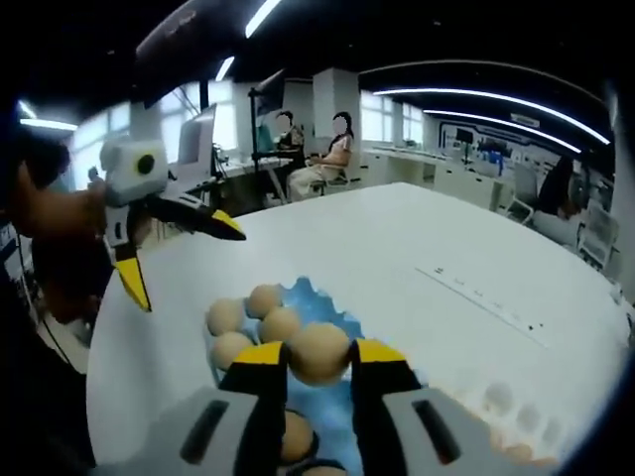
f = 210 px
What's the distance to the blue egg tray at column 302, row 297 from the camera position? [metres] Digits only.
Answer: 0.26
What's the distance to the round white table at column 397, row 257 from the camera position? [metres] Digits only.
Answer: 0.36
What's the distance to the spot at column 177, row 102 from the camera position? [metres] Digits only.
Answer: 2.52
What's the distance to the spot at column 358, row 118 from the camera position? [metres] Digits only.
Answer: 3.78
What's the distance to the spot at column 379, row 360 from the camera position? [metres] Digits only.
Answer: 0.08
